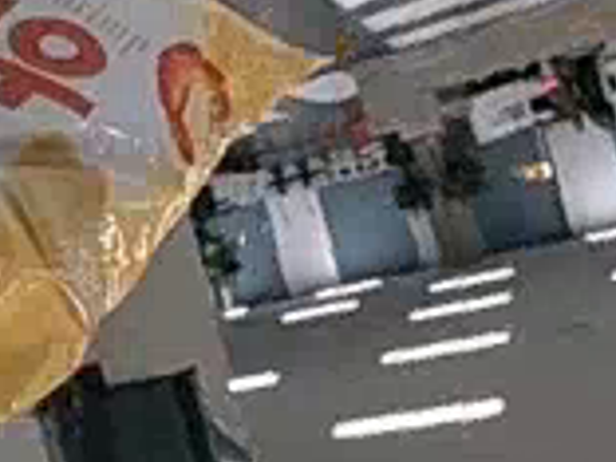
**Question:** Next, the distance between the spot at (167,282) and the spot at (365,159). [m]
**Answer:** 11.89 meters

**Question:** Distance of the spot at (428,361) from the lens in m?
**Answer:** 8.34 meters

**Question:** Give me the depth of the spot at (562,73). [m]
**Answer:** 9.14 meters

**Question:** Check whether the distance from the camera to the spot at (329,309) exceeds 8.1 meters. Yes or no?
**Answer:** yes

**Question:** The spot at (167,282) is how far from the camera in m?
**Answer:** 2.75 meters

